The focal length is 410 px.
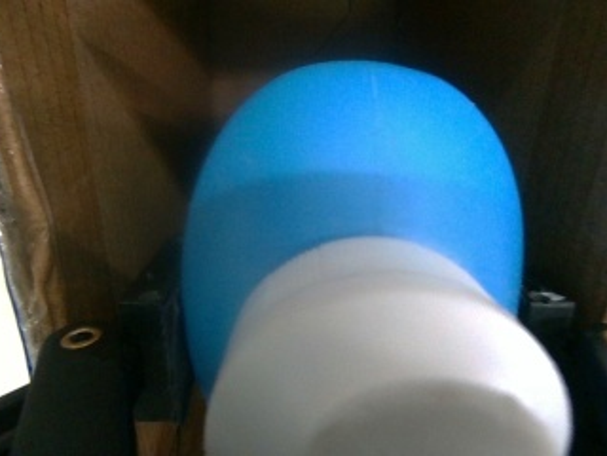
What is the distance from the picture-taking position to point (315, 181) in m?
0.073

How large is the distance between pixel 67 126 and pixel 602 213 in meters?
0.095

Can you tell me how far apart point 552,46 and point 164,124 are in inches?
3.78

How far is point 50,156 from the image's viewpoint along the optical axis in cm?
6.9

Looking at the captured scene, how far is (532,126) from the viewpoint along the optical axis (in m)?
0.084

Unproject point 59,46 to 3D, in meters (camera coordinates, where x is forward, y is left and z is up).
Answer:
(0.071, 0.043, 0.032)

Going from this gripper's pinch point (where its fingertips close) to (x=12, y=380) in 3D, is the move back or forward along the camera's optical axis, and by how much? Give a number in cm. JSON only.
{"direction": "forward", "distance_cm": 17.9}

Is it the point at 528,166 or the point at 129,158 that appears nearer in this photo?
the point at 528,166

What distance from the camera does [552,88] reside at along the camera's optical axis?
0.083m

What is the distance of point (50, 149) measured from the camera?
0.225 feet

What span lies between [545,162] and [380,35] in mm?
143

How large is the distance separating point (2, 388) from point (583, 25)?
386 mm

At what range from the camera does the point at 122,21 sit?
0.315 feet

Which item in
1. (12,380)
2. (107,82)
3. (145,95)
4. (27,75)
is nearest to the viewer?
(27,75)

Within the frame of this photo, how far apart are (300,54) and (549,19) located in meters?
0.140

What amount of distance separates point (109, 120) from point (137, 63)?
0.083 ft

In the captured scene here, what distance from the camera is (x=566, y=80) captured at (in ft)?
0.260

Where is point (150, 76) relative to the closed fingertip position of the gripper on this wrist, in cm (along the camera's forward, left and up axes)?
(0.4, 4.8, 5.2)

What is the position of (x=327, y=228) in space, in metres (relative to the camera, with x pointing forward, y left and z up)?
(0.072, -0.004, 0.000)

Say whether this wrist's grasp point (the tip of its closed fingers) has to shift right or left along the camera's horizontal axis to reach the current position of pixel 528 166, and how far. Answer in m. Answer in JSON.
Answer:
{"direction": "right", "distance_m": 0.039}

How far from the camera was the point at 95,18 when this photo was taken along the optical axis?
0.273 ft

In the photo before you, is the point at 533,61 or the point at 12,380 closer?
the point at 533,61

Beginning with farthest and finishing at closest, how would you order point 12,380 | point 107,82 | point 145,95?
point 12,380 > point 145,95 > point 107,82

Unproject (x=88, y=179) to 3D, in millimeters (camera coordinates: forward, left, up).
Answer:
(77, 42, 9)

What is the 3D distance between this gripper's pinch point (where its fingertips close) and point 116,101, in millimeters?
64

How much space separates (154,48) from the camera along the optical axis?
11.9cm
